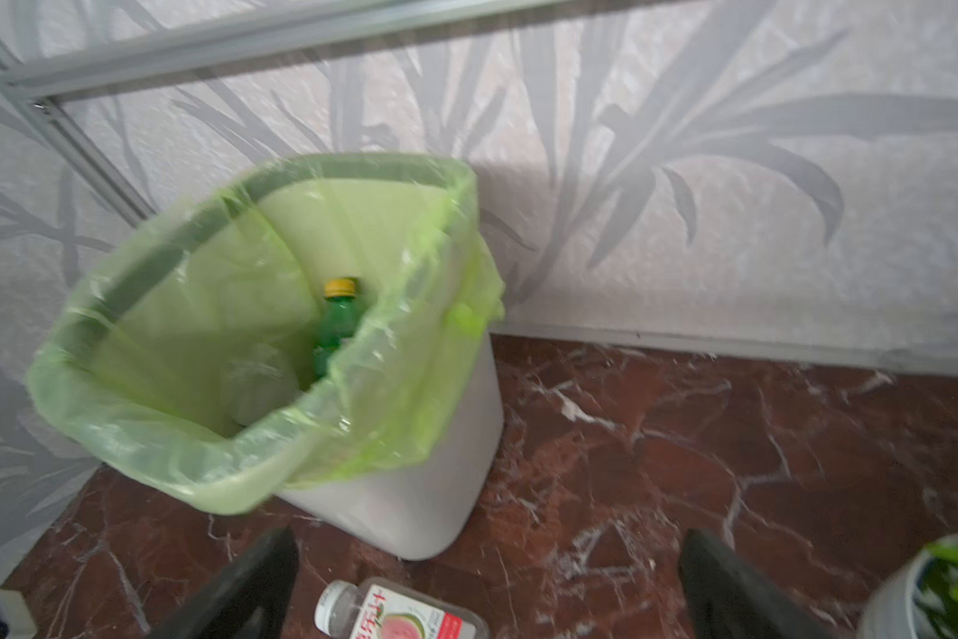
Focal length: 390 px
**During a left-to-right gripper sweep in the camera's view, is the green bottle @ column 341, row 288 reached before or after the gripper's present spot?
A. after
B. before**
B

**Would a line sliding down from the top of the photo reach the guava-label bottle @ column 391, row 627 before the green bottle @ column 341, row 288?
A. no
B. yes**
A

